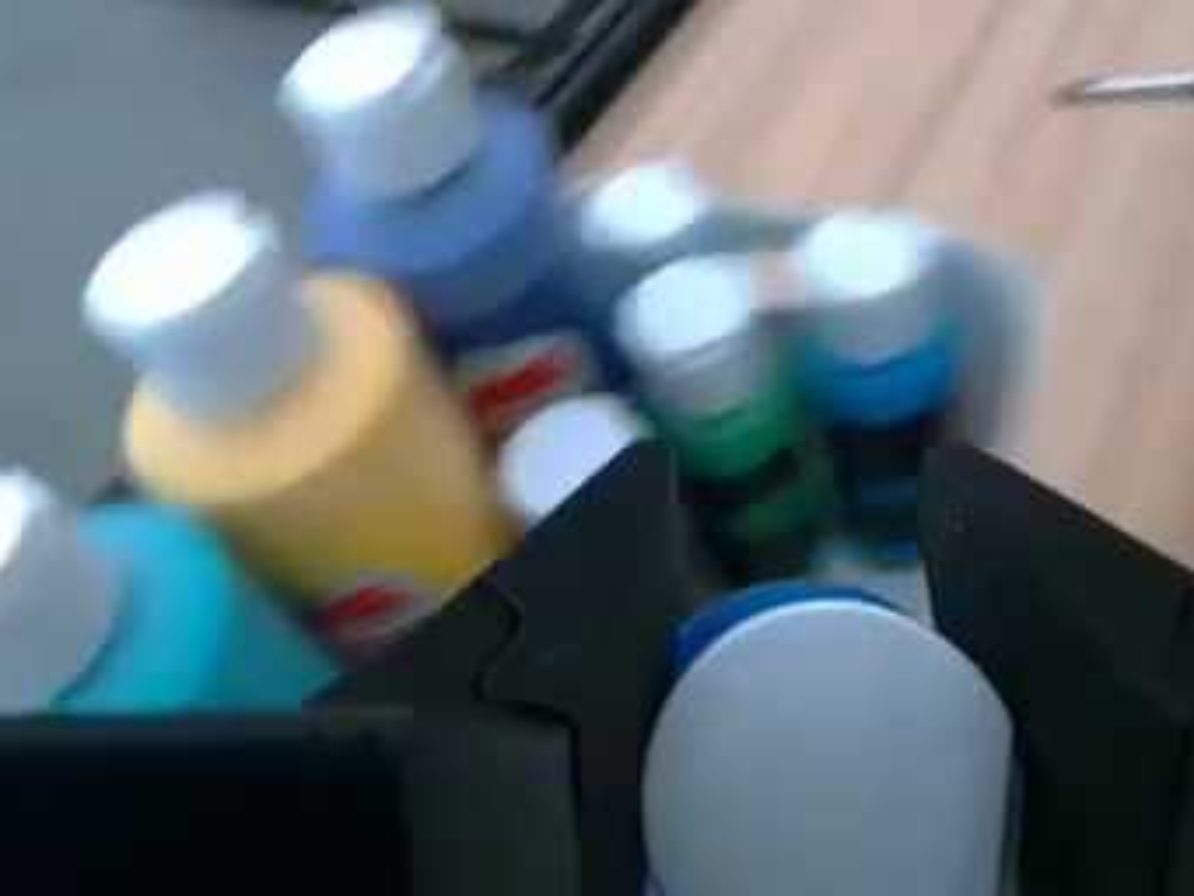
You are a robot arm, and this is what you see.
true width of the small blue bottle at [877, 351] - 32 millimetres
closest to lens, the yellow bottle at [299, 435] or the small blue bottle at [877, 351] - The yellow bottle
